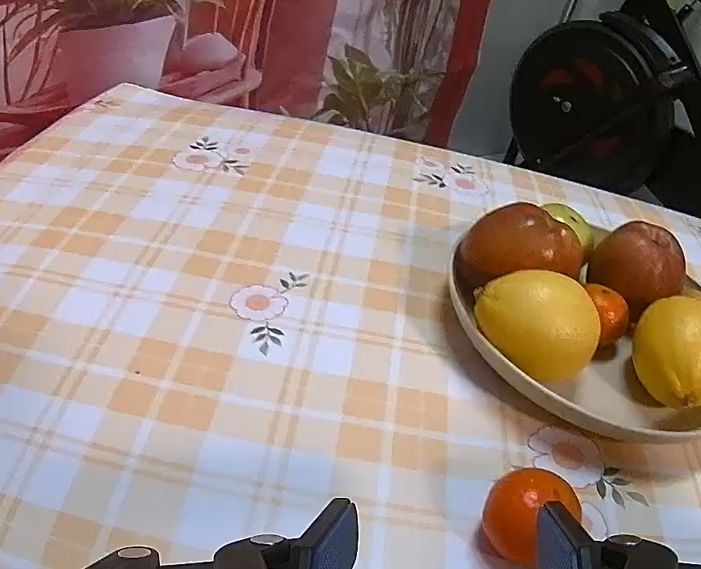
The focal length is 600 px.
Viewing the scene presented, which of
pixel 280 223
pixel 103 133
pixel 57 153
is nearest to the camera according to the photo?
pixel 280 223

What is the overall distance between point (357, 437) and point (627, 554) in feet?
0.585

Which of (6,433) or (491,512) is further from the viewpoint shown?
(6,433)

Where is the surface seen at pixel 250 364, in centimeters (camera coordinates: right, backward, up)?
(-4.8, -28.7, -3.7)

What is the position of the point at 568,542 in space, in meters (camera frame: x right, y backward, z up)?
(0.042, -0.106, -0.051)

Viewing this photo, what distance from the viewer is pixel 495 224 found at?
0.323 m

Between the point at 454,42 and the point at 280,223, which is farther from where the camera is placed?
the point at 454,42

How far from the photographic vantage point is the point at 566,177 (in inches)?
58.42

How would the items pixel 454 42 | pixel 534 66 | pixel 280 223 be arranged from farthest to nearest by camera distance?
pixel 534 66 > pixel 454 42 > pixel 280 223

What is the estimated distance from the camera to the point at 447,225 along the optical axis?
423mm

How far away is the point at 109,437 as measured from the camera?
0.792 ft

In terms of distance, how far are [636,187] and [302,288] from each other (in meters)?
1.264

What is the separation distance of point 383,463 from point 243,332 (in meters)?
0.102

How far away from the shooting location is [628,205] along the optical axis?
0.525 m

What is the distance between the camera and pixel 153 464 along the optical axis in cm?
23.4

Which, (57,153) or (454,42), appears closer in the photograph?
(57,153)

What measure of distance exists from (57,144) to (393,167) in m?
0.282

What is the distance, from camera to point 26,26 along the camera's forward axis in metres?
0.487

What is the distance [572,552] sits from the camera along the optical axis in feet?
0.332

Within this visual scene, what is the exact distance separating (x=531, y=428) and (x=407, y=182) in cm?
24.6

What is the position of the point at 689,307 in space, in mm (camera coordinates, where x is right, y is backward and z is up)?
(178, -284, -8)

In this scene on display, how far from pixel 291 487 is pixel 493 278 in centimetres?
15.5

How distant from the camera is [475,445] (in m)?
0.265
